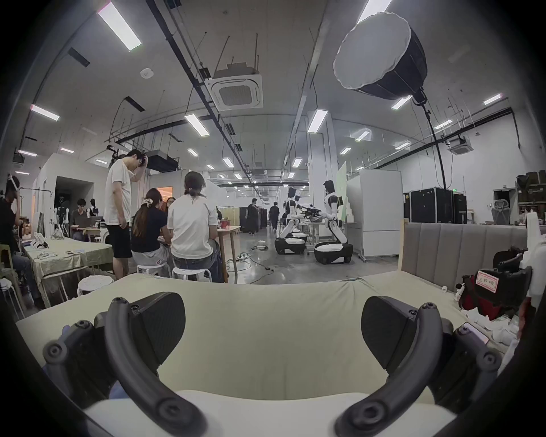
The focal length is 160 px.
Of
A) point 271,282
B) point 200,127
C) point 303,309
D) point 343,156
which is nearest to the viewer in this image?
point 303,309

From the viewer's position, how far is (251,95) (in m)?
2.531

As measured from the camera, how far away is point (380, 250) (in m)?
2.681

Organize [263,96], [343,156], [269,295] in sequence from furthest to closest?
[343,156]
[263,96]
[269,295]

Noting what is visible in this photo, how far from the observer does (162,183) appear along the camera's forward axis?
6.079 m

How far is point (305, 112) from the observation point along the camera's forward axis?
5333 mm

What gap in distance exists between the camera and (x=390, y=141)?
236.45 inches

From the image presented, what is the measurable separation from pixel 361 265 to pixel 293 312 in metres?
2.434

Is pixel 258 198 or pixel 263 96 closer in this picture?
pixel 263 96

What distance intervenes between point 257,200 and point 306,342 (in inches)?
299.14

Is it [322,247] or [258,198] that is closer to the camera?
[322,247]

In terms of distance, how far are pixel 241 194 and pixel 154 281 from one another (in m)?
7.261

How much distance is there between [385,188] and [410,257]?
7.827ft

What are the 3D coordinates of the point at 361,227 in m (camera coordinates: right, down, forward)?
(1.708, 0.163, 2.869)

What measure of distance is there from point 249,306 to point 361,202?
292.1 centimetres

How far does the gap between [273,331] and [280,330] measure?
24 millimetres

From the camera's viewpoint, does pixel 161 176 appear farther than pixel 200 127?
Yes

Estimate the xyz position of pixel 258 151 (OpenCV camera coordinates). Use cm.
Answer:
(-75.9, -344.0, 775.3)

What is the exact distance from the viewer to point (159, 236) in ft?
4.284

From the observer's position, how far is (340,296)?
0.719 metres

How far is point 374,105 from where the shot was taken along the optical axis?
13.914 feet

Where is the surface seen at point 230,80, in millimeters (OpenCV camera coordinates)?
(-753, -2426, 2081)

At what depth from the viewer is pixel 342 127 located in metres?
5.879
